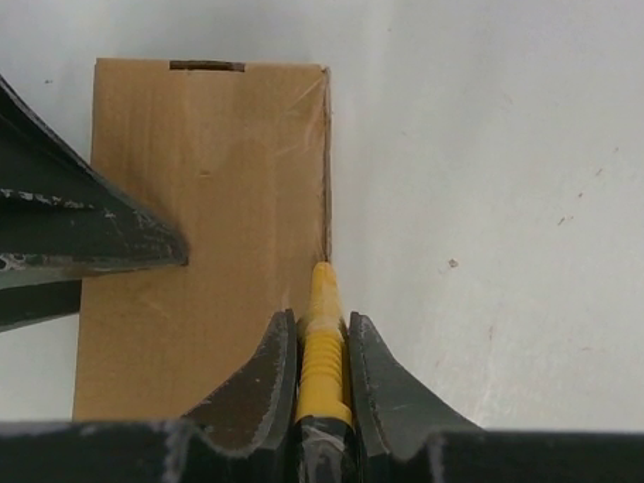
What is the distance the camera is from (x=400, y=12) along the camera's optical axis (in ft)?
0.925

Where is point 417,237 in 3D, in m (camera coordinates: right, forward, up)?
(0.046, 0.264, 0.001)

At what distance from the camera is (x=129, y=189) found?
8.48 inches

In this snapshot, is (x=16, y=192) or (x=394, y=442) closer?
(x=394, y=442)

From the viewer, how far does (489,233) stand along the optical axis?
264mm

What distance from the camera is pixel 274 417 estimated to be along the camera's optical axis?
8.1 cm

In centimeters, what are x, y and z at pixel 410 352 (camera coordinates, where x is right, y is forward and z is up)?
(4.1, 25.6, -5.2)

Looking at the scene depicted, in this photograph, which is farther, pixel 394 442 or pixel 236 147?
pixel 236 147

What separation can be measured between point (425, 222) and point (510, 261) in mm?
44

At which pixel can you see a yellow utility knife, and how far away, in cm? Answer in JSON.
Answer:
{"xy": [322, 356], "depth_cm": 11.1}

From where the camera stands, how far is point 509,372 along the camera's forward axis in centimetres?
25.3

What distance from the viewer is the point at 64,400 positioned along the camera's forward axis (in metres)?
0.254

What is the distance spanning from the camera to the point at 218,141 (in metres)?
0.215

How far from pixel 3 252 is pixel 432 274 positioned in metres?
0.176

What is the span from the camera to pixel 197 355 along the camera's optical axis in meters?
0.201

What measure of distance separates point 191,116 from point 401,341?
13.5 centimetres

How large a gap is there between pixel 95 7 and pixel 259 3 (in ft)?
0.272

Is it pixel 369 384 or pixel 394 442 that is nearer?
pixel 394 442
